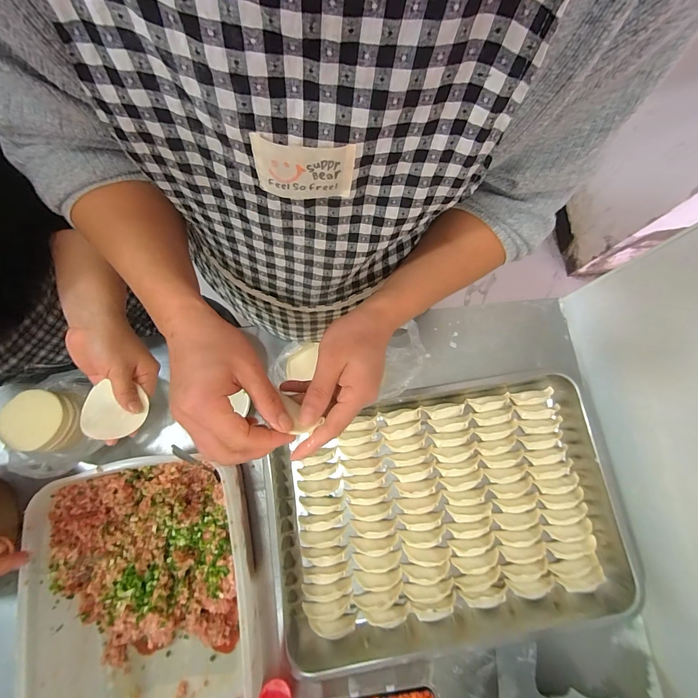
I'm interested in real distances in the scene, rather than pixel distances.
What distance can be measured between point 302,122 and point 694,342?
487mm

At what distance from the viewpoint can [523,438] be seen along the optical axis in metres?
0.523

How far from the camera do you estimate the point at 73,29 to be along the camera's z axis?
157mm

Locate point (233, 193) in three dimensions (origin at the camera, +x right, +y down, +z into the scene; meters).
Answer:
(-0.086, -0.116, 0.242)

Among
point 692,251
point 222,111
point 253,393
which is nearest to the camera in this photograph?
point 222,111

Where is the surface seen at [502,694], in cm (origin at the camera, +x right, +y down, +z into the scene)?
(19.4, 43.6, 40.9)

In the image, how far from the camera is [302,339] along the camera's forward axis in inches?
18.38

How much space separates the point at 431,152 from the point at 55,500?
1.879 feet

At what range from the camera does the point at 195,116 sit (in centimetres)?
19.1

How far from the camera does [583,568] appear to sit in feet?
1.512

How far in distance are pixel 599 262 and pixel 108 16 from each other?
167.6 centimetres

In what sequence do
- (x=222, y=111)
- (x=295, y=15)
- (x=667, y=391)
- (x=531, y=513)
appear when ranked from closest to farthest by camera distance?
(x=295, y=15) → (x=222, y=111) → (x=667, y=391) → (x=531, y=513)

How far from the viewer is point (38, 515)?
39.4cm

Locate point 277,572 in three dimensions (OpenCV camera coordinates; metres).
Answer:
(-0.095, 0.297, 0.430)

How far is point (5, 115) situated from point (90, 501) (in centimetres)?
43.9

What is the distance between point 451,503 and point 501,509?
0.076m

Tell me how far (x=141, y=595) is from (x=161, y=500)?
0.419 ft

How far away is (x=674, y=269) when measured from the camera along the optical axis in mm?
389

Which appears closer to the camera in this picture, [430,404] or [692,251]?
[692,251]

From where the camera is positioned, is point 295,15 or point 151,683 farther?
point 151,683

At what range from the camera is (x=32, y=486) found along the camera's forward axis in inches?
20.16

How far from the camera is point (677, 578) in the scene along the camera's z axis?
0.424 m

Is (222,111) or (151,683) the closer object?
(222,111)
